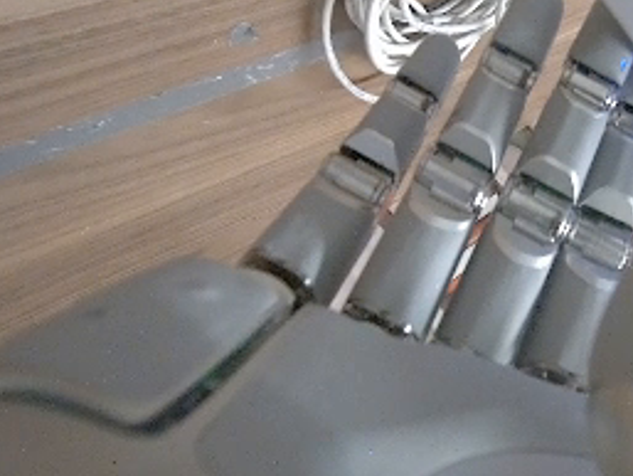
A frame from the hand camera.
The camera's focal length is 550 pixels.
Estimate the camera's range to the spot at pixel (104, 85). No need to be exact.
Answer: 12 inches
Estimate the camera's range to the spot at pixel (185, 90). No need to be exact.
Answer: 13 inches
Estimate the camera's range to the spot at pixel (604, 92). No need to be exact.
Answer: 5 inches
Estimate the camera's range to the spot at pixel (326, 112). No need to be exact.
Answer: 17 inches
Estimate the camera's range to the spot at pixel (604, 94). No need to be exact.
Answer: 5 inches
